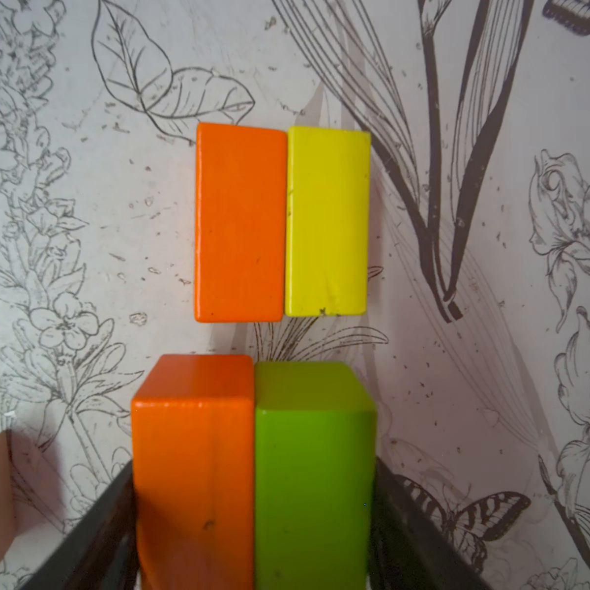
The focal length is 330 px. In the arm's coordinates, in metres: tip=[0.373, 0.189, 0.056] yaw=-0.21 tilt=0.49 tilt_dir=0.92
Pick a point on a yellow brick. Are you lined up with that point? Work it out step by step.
Yellow brick: pixel (327, 220)
Spot straight below the gripper: (255, 478)
Error right in the image ≈ 0.028 m
Error up in the image ≈ 0.071 m
Image right, in the arm's axes = (cos(yaw), sin(yaw)) = (cos(-0.21), sin(-0.21)) = (0.978, -0.208)
Image up, in the arm's axes = (-sin(yaw), cos(yaw)) = (0.208, 0.978)
Move = error right · image right + error up · image up = 0.028 · (0.978, -0.208) + 0.071 · (0.208, 0.978) = (0.042, 0.064) m
Target = tip + move = (0.373, 0.189) + (0.042, 0.064) = (0.415, 0.253) m
Distance to move = √(0.042² + 0.064²) = 0.077 m
Lined up (within 0.02 m)? 0.077 ≥ 0.02, so no
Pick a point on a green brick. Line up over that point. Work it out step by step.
Green brick: pixel (315, 475)
Spot straight below the gripper: (255, 478)
Error right in the image ≈ 0.010 m
Error up in the image ≈ 0.008 m
Image right, in the arm's axes = (cos(yaw), sin(yaw)) = (cos(-0.21), sin(-0.21)) = (0.978, -0.208)
Image up, in the arm's axes = (-sin(yaw), cos(yaw)) = (0.208, 0.978)
Move = error right · image right + error up · image up = 0.010 · (0.978, -0.208) + 0.008 · (0.208, 0.978) = (0.011, 0.006) m
Target = tip + move = (0.373, 0.189) + (0.011, 0.006) = (0.384, 0.195) m
Distance to move = √(0.011² + 0.006²) = 0.013 m
Lined up to begin with (within 0.02 m)? 0.013 < 0.02, so yes
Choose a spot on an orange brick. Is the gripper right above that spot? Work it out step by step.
Orange brick: pixel (238, 222)
Spot straight below the gripper: (255, 478)
Error right in the image ≈ -0.003 m
Error up in the image ≈ 0.070 m
Image right, in the arm's axes = (cos(yaw), sin(yaw)) = (cos(-0.21), sin(-0.21)) = (0.978, -0.208)
Image up, in the arm's axes = (-sin(yaw), cos(yaw)) = (0.208, 0.978)
Move = error right · image right + error up · image up = -0.003 · (0.978, -0.208) + 0.070 · (0.208, 0.978) = (0.012, 0.069) m
Target = tip + move = (0.373, 0.189) + (0.012, 0.069) = (0.385, 0.258) m
Distance to move = √(0.012² + 0.069²) = 0.070 m
Lined up (within 0.02 m)? 0.070 ≥ 0.02, so no
